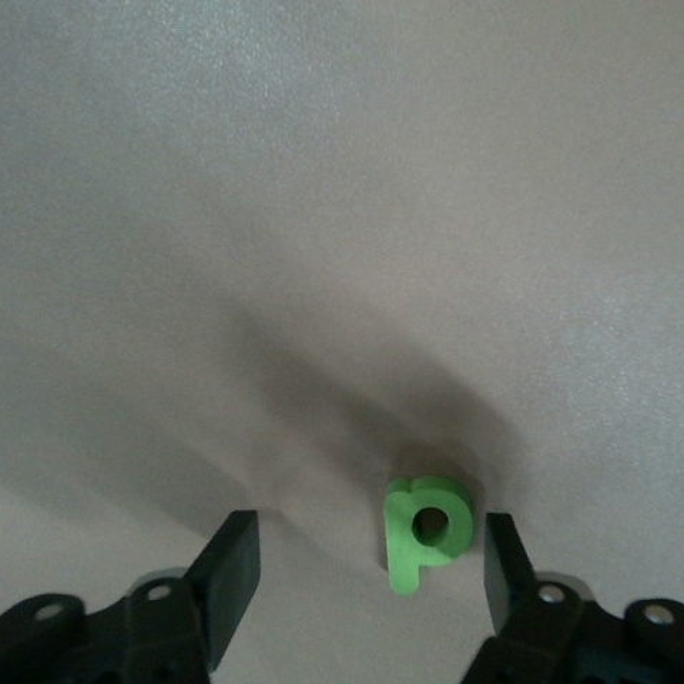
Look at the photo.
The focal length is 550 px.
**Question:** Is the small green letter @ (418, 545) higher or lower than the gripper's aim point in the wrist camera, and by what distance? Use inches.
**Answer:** up 0.4 inches

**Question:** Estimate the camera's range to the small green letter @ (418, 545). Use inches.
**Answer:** 5.9 inches

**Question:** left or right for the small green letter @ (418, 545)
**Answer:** right

